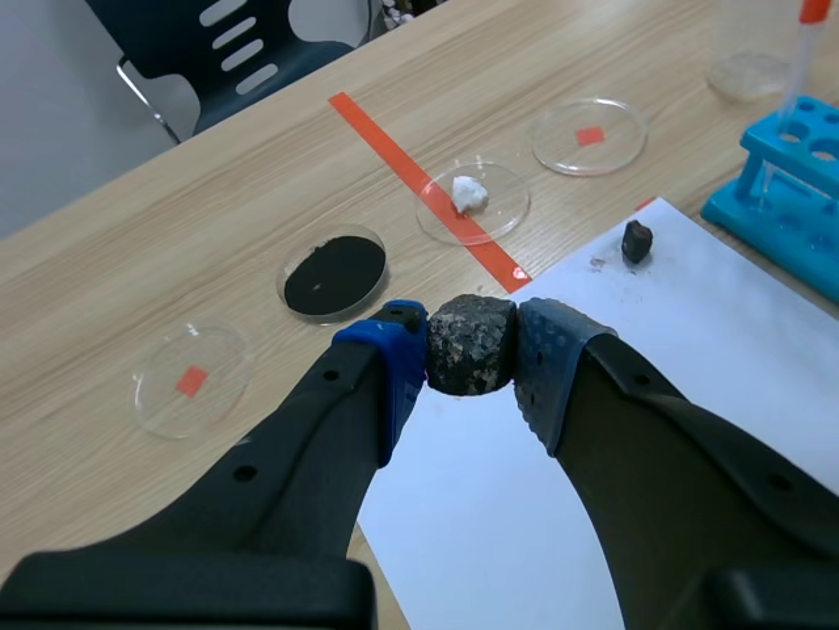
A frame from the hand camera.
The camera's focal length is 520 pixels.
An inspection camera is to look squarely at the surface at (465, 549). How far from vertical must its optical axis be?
0 deg

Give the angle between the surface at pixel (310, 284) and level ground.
2 deg

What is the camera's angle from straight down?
36 deg

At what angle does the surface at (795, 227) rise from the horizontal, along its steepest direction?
1 deg

